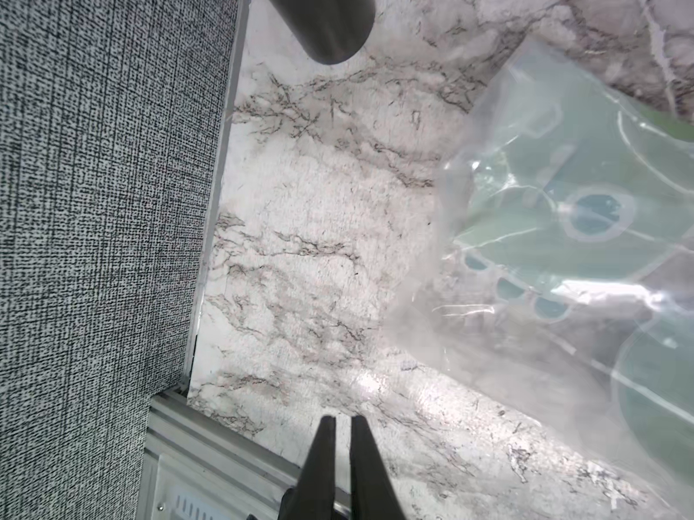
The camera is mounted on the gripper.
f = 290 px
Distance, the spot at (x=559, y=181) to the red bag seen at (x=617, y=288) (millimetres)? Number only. no red bag visible
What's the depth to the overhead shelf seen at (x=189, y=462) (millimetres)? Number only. can't see any overhead shelf
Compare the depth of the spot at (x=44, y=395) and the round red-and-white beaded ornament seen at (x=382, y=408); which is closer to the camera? can't see any round red-and-white beaded ornament
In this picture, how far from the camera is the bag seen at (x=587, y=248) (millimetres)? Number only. 229
